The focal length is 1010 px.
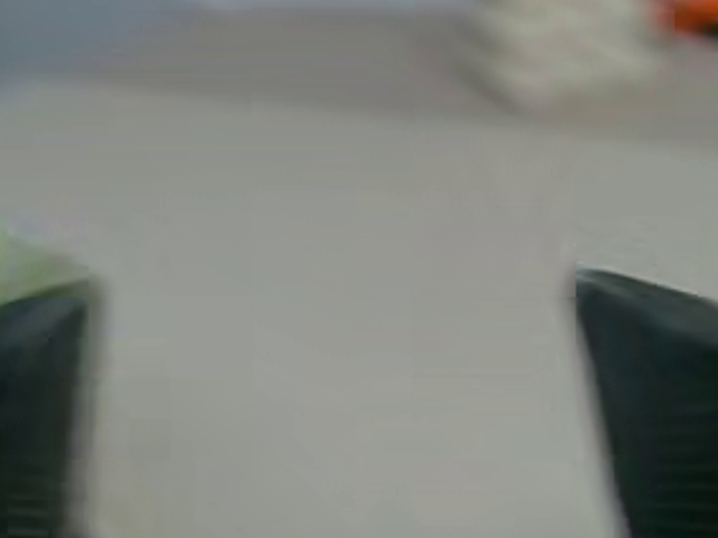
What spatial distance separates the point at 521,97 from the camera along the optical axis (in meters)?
0.56

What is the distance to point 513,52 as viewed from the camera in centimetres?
55.4

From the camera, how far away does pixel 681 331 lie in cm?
8.6

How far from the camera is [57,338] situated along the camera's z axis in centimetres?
8.6

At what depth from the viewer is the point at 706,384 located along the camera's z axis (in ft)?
0.27
